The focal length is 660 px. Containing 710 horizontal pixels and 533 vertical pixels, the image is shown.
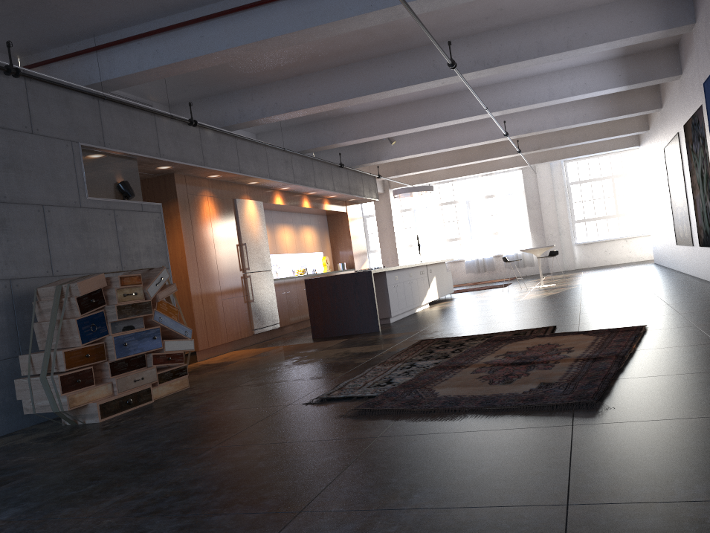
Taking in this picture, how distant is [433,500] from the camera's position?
2679 mm

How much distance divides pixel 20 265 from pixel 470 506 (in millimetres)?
5150

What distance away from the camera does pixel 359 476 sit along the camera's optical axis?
10.3 ft

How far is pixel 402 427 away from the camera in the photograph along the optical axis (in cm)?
396

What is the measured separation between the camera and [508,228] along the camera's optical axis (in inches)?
898

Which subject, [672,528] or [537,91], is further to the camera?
[537,91]

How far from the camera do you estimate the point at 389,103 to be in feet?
40.1

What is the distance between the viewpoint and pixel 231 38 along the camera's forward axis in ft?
22.9

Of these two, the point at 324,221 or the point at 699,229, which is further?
the point at 324,221

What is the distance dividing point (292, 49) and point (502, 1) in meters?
2.74

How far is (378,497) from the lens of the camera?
2816mm

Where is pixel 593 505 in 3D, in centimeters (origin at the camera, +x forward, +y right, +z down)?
(238, 88, 88)

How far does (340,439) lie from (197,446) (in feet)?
3.33

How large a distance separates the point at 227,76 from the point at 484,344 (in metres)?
5.41

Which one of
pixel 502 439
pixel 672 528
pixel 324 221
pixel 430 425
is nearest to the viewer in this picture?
pixel 672 528

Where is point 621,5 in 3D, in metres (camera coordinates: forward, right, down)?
(8.33, 3.42, -3.36)

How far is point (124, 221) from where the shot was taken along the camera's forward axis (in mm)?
7635

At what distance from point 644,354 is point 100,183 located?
5893mm

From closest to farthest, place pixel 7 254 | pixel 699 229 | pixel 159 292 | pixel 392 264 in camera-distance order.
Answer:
pixel 7 254 → pixel 159 292 → pixel 699 229 → pixel 392 264

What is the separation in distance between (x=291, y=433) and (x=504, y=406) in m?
1.37

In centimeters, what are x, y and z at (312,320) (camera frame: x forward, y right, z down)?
(1056, -67, 87)

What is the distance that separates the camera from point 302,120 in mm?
12691

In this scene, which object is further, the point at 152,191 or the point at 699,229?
the point at 699,229
